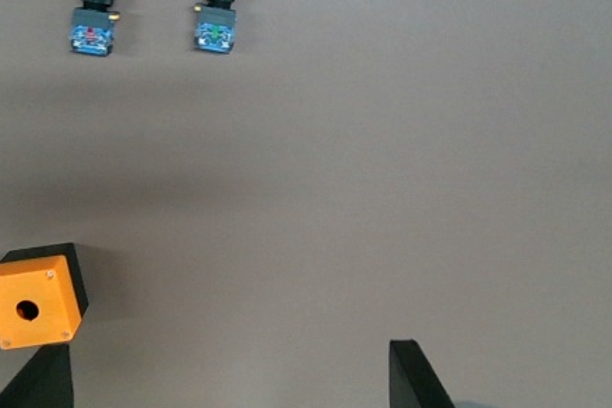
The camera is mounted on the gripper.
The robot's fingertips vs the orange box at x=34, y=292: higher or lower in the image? lower
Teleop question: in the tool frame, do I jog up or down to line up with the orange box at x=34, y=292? down
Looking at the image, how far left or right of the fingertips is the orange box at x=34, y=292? 8.1 in left
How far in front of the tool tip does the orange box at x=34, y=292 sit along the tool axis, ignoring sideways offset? 13.3 in
